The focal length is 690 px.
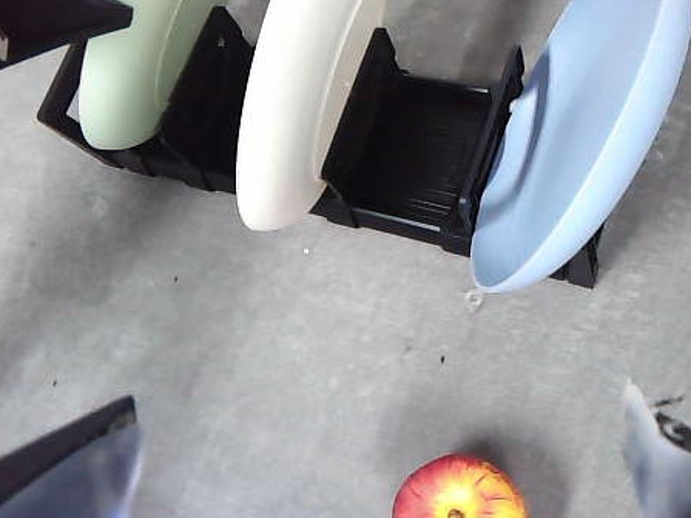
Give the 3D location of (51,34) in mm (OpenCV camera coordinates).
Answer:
(-147, -113, 365)

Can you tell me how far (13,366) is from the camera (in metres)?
0.560

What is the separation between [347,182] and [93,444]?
0.364 meters

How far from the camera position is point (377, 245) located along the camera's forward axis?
483 mm

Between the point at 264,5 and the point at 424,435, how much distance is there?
0.376m

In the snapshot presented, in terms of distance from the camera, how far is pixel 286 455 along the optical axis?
455 mm

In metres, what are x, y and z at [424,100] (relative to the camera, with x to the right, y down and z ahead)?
(0.056, -0.111, 0.491)

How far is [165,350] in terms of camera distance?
0.514 metres

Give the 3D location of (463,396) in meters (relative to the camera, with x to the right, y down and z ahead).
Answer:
(0.074, 0.087, 0.429)

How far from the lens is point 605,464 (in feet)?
1.271

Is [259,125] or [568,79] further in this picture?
[568,79]

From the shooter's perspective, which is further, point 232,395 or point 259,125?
point 232,395

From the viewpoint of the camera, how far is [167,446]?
48.9 centimetres

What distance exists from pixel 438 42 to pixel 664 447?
45.1 centimetres

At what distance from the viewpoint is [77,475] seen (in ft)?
0.345

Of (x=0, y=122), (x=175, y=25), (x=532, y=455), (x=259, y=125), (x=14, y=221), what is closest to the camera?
(x=259, y=125)

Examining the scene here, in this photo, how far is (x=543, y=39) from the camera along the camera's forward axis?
0.488 metres

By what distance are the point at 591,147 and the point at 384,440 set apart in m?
0.217

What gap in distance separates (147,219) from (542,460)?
1.143ft

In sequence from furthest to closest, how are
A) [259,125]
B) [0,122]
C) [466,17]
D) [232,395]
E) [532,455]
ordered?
[0,122] → [466,17] → [232,395] → [532,455] → [259,125]

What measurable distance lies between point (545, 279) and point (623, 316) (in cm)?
5.2

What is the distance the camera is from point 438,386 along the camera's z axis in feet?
1.431

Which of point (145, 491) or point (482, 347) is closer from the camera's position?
point (482, 347)
